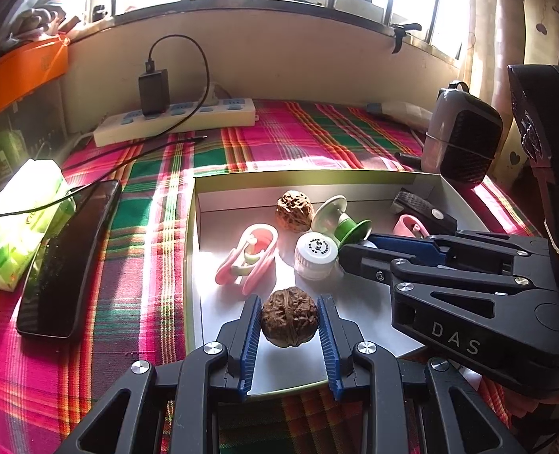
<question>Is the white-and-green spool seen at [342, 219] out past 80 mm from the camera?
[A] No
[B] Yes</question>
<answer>[B]</answer>
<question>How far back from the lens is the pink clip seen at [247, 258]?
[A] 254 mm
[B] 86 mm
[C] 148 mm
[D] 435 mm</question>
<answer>[C]</answer>
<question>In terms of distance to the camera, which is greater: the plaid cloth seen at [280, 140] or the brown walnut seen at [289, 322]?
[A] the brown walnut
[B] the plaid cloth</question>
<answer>[B]</answer>
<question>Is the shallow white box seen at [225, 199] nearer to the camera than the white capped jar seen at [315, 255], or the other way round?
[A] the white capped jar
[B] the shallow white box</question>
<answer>[A]</answer>
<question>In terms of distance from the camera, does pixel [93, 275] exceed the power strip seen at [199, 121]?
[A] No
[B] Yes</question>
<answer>[A]</answer>
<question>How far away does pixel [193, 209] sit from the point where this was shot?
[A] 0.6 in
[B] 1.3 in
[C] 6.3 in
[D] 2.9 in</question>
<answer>[C]</answer>
